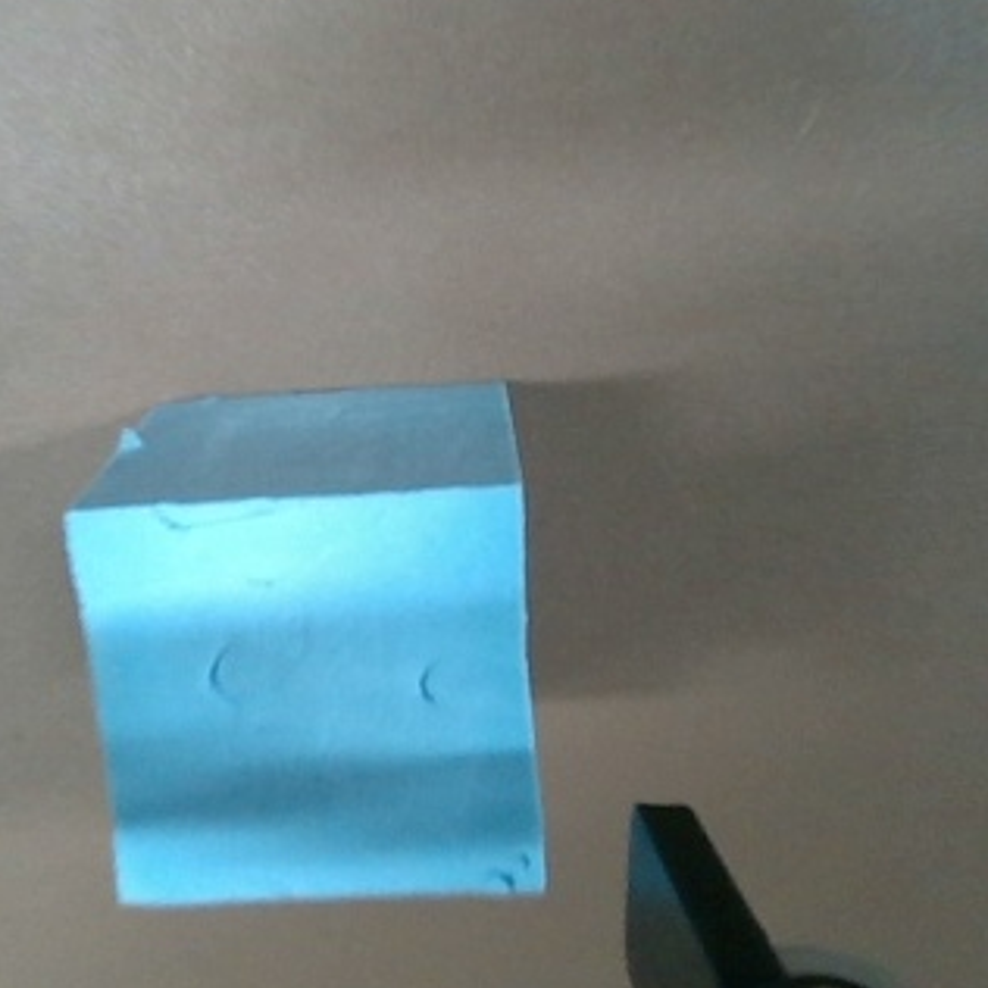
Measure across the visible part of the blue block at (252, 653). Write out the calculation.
Actual size ≈ 5.5 cm
Edge pixels: (89, 664), (526, 637)
Size in the image = √((526 − 89)² + (664 − 637)²) = 438 px
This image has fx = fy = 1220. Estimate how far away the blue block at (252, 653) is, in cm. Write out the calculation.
Distance from the camera = focal length × actual size / size in the image = 1220 × 5.5 / 438 = 15.3 cm
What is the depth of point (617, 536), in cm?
20.5
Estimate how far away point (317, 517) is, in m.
0.146
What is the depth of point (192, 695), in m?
0.152
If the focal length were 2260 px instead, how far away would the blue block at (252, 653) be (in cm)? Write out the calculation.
Distance from the camera = focal length × actual size / size in the image = 2260 × 5.5 / 438 = 28.4 cm
